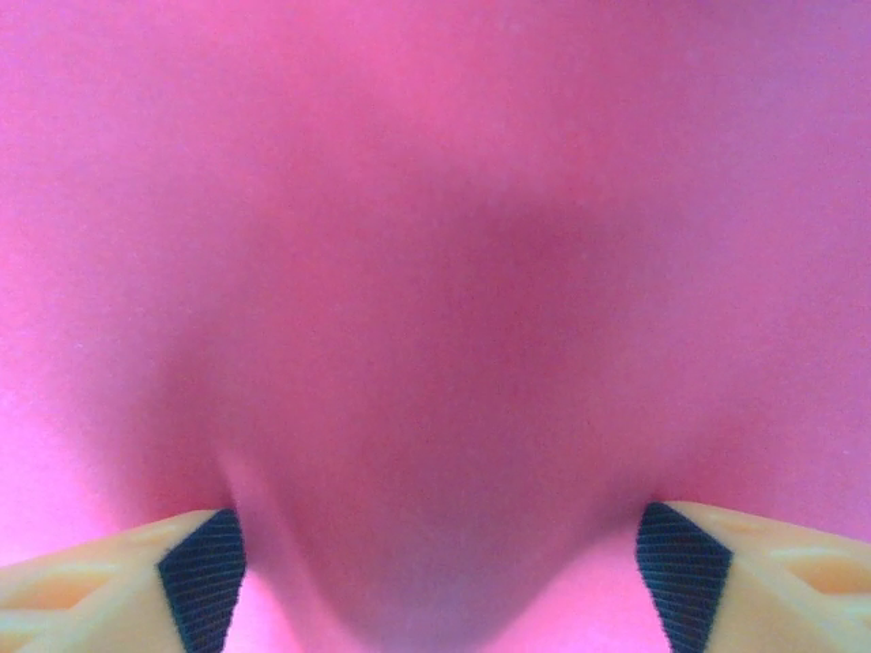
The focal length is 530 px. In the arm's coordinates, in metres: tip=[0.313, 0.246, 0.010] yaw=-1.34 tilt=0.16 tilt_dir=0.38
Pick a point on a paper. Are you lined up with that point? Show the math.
Paper: pixel (436, 245)
Where the gripper would land: (443, 528)
Error right in the image ≈ 0.000 m
Error up in the image ≈ 0.050 m
Image right, in the arm's axes = (cos(yaw), sin(yaw)) = (cos(-1.34), sin(-1.34)) = (0.229, -0.973)
Image up, in the arm's axes = (-sin(yaw), cos(yaw)) = (0.973, 0.229)
Move = error right × image right + error up × image up = 0.000 × (0.229, -0.973) + 0.050 × (0.973, 0.229) = (0.049, 0.011) m
New position = tip + move = (0.313, 0.246) + (0.049, 0.011) = (0.362, 0.257) m
Distance to move = √(0.049² + 0.011²) = 0.050 m
Lined up (within 0.02 m)? 0.050 ≥ 0.02, so no
